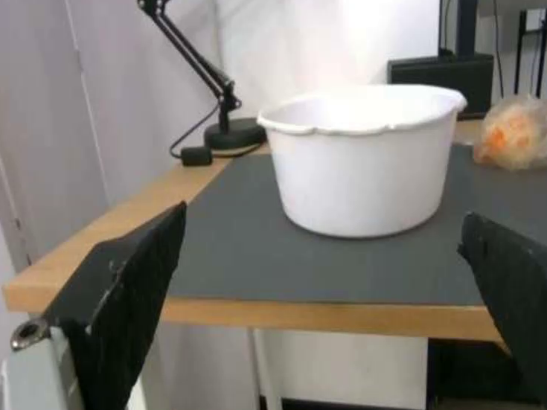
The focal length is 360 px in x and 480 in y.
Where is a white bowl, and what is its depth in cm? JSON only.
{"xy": [361, 152], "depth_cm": 34.6}
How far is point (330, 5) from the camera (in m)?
0.867
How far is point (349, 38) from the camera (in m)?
0.878
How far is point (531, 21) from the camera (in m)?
2.486
